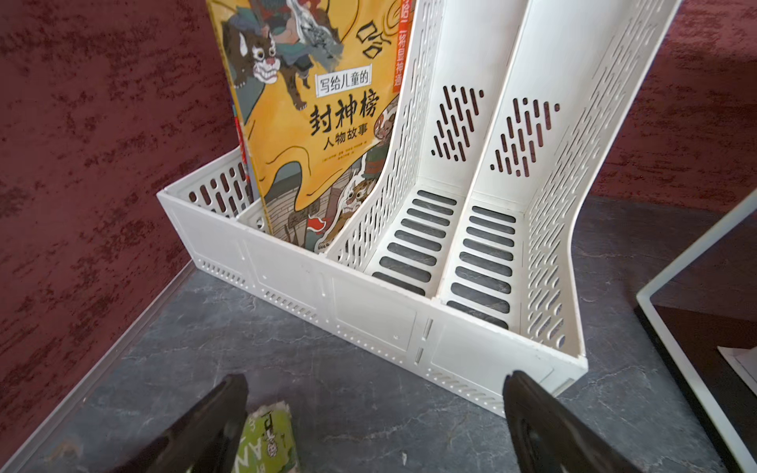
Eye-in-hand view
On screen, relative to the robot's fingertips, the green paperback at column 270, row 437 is lower.
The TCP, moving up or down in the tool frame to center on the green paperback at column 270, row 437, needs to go 8.7 centimeters down.
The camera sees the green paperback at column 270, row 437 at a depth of 16.1 centimeters.
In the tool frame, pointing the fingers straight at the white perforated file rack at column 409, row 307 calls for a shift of 2.1 centimeters to the right and 2.6 centimeters down.
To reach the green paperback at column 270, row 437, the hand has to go left.
